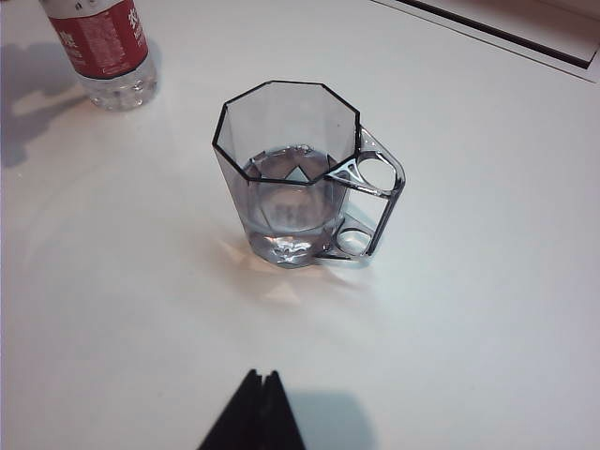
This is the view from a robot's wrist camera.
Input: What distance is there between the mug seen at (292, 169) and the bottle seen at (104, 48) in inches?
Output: 7.2 inches
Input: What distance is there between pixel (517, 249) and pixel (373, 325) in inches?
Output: 4.7 inches
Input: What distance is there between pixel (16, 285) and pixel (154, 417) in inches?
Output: 5.3 inches
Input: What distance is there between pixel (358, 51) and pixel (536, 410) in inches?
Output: 13.6 inches
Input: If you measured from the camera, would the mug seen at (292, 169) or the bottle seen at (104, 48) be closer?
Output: The mug
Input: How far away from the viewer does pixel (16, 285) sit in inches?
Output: 11.2 inches
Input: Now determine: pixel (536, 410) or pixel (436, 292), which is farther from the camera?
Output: Pixel (436, 292)
